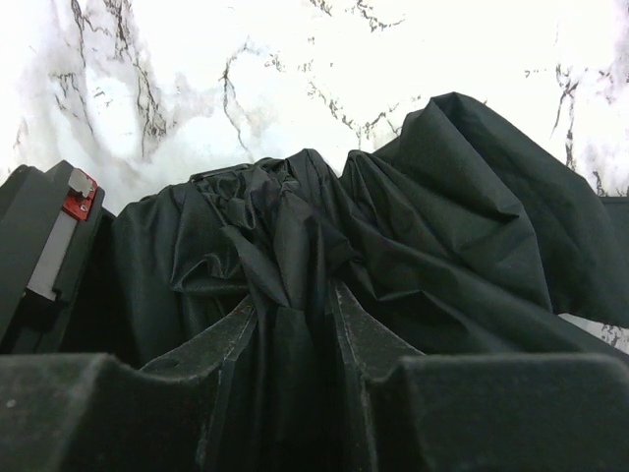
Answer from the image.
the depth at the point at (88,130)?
Approximately 174 millimeters.

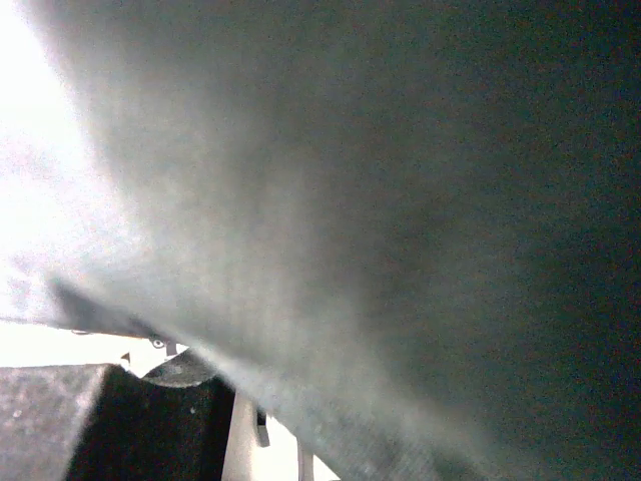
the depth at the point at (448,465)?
Approximately 28 millimeters.

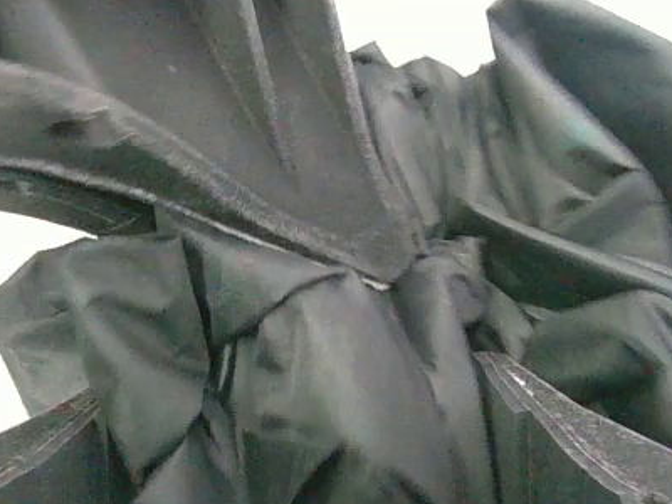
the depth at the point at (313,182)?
Approximately 128 millimeters.

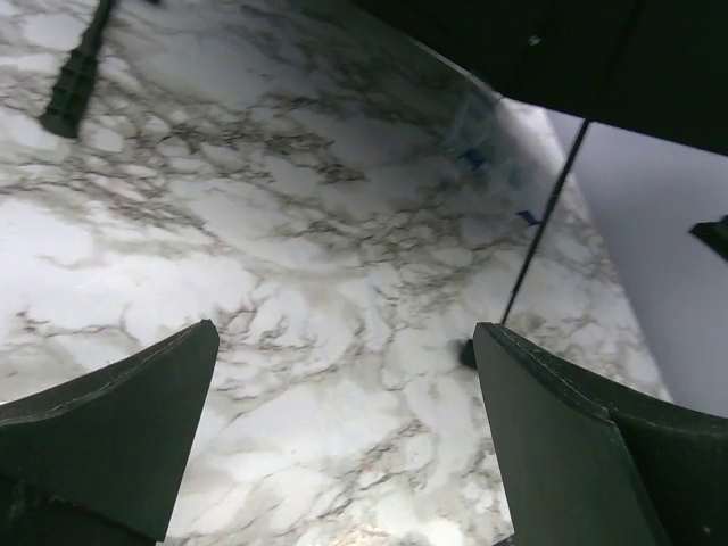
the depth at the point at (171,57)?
Approximately 402 millimeters.

